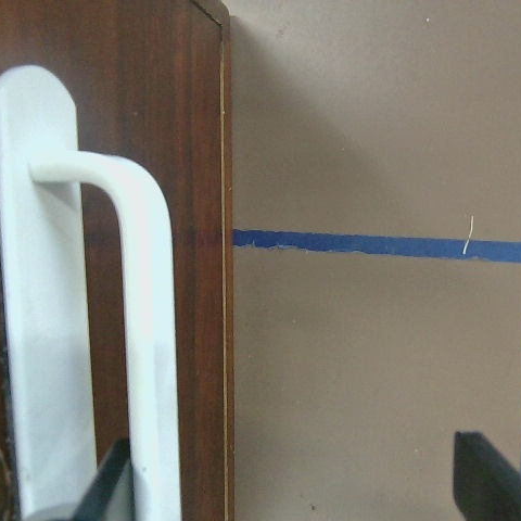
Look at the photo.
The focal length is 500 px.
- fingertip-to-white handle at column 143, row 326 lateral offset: left: 40mm
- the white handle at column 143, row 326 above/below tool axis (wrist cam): up: 46mm
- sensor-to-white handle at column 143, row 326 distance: 122mm
